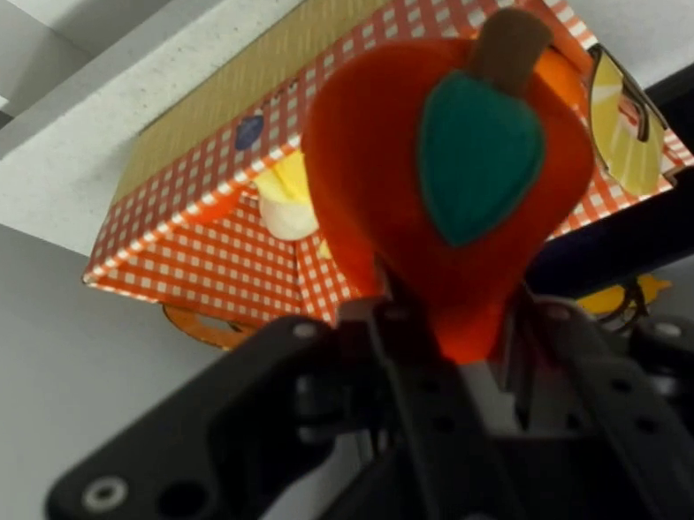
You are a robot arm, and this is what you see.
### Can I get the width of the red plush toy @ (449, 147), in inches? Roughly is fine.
3 inches

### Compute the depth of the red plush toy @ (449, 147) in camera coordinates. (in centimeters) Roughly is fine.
14 centimeters

